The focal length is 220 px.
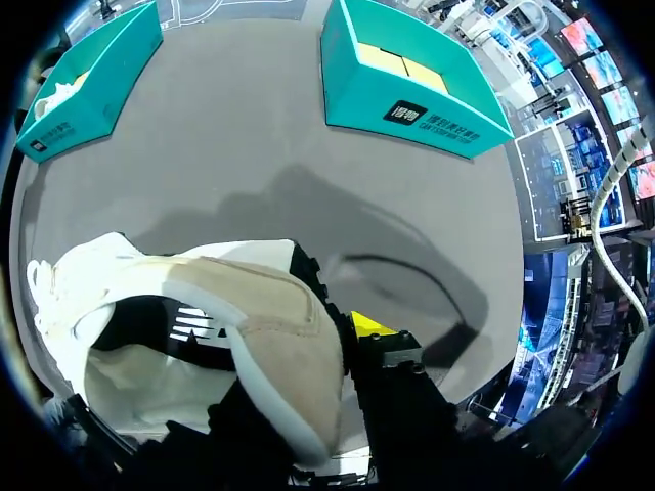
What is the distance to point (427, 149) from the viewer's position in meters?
0.381

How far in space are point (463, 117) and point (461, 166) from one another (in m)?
0.164

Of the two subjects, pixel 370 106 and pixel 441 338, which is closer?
pixel 370 106

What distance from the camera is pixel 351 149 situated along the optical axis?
32.9cm

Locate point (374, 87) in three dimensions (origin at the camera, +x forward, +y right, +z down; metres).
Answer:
(0.230, 0.054, -0.192)

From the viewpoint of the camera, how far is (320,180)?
0.308 meters

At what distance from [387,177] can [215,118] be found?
29.8 cm

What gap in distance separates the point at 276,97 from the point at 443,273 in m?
0.427

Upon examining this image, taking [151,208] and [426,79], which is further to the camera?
[426,79]

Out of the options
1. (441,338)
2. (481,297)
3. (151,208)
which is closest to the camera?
(151,208)

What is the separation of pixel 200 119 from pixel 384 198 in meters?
0.327

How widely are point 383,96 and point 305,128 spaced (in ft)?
0.427

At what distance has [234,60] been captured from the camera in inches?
11.22

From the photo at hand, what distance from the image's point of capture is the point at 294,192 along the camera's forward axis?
0.294 metres

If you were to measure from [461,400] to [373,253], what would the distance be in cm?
46.7

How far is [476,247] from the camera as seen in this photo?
395 millimetres

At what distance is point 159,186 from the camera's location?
0.768 ft

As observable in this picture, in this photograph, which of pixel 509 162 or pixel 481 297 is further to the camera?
pixel 509 162

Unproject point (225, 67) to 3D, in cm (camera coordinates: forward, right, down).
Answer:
(27.9, -20.1, -31.8)

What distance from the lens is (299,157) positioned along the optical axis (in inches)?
11.89

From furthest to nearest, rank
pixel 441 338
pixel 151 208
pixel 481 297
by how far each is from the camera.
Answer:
pixel 481 297 > pixel 441 338 > pixel 151 208

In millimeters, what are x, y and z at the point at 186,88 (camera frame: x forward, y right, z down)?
(254, -260, -263)

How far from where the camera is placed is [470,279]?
1.247 ft
